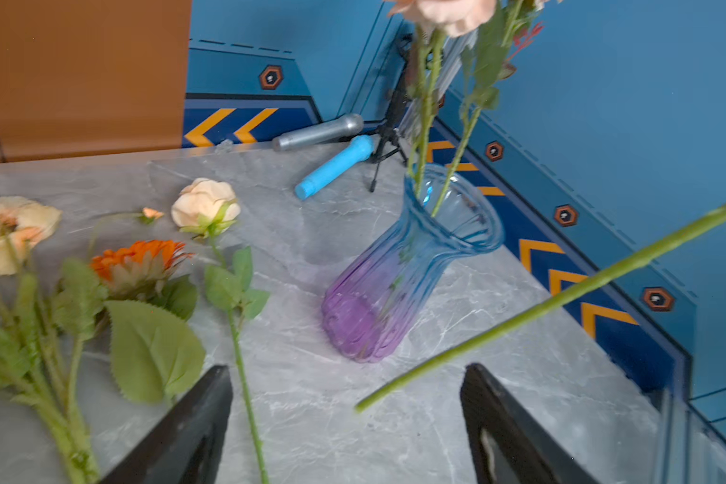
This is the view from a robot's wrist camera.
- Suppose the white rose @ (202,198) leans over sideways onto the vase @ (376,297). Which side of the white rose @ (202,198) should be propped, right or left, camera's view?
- Right.
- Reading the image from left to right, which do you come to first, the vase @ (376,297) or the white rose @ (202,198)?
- The white rose.
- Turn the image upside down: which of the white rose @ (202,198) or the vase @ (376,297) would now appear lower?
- The white rose.
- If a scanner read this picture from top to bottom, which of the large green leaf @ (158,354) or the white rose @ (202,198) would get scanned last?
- The large green leaf.
